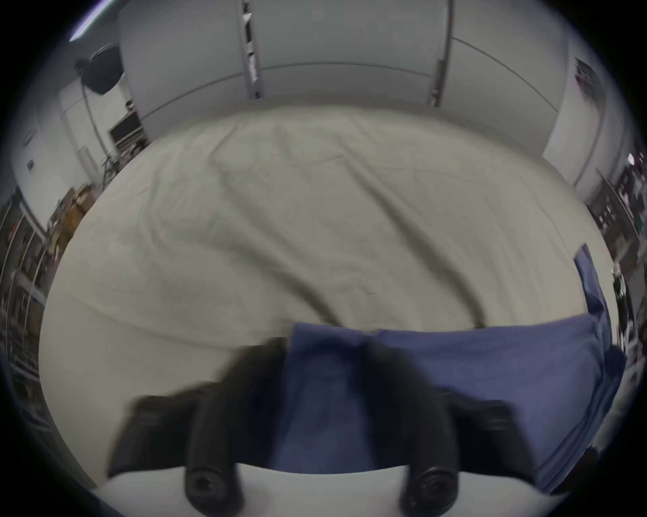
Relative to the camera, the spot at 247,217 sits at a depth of 156 mm.
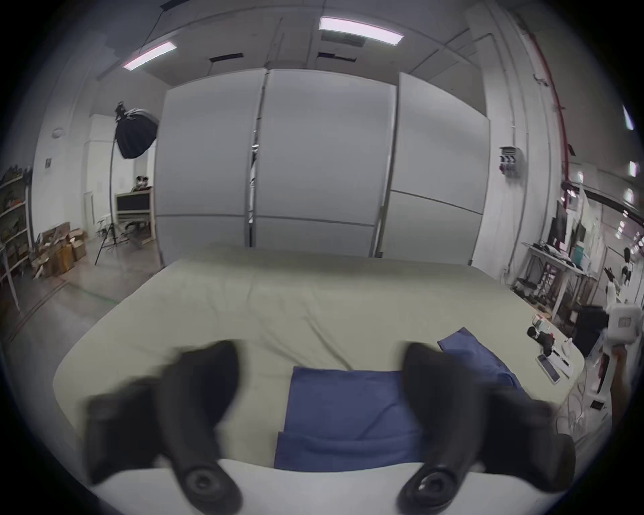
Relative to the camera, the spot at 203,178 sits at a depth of 1223 mm.
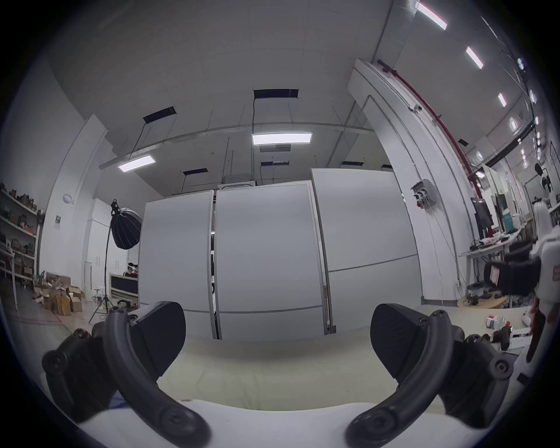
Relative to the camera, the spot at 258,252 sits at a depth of 1489 mm.
